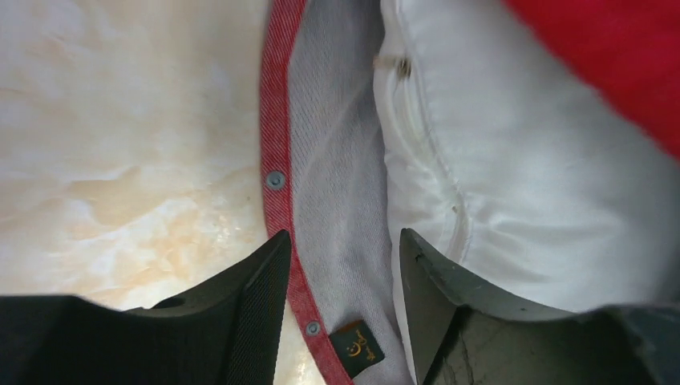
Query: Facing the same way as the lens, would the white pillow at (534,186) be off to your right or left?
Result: Right.
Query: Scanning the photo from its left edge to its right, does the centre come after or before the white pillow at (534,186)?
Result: Before.
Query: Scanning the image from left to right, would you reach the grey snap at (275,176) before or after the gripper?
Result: Before.
